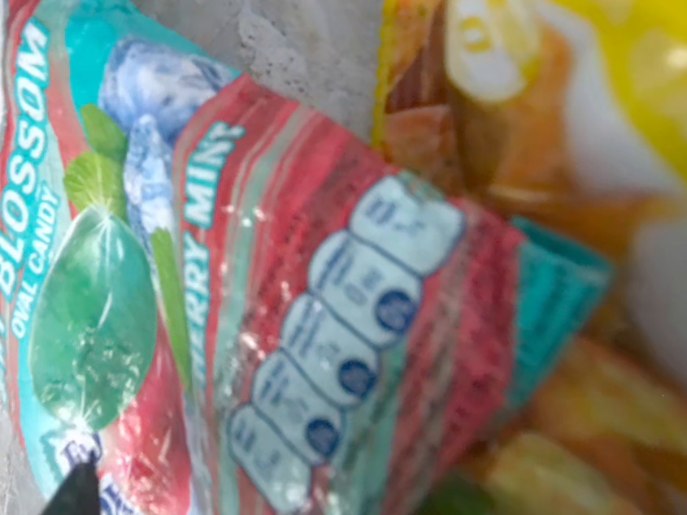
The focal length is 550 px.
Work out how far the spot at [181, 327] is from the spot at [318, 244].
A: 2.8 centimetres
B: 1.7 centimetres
A
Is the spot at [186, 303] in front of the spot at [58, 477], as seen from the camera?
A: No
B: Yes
B
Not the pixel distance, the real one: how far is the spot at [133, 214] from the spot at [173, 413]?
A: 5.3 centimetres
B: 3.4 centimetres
B
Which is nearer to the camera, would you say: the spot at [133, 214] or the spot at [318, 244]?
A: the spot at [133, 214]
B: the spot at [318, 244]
B
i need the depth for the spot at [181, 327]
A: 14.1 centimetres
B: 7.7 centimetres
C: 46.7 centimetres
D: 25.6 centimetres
B
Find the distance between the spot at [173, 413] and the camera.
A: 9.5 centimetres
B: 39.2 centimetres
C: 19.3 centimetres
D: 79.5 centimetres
A
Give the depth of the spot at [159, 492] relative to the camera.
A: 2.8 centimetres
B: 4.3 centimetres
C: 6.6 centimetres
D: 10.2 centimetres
D
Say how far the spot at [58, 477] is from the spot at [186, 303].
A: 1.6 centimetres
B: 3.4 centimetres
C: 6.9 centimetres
C
